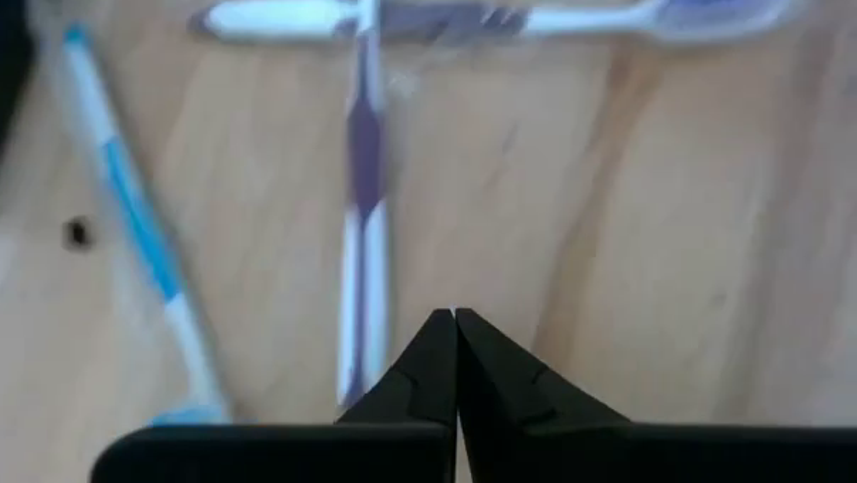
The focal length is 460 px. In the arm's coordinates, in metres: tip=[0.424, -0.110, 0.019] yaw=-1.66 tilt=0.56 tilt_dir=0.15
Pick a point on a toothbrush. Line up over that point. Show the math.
Toothbrush: at (206, 409)
Spot straight below the gripper: (454, 326)
Error right in the image: about -0.077 m
Error up in the image: about -0.025 m
Image right, in the arm's axes = (cos(yaw), sin(yaw)) = (cos(-1.66), sin(-1.66)) = (-0.089, -0.996)
Image up, in the arm's axes = (-sin(yaw), cos(yaw)) = (0.996, -0.089)
Move = error right * image right + error up * image up = -0.077 * (-0.089, -0.996) + (-0.025) * (0.996, -0.089) = (-0.018, 0.079) m
Goal = tip + move = (0.424, -0.110) + (-0.018, 0.079) = (0.406, -0.031) m
Distance to move = sqrt((-0.018)^2 + 0.079^2) = 0.081 m
Lined up before the move (within 0.02 m)? 0.081 >= 0.02, so no
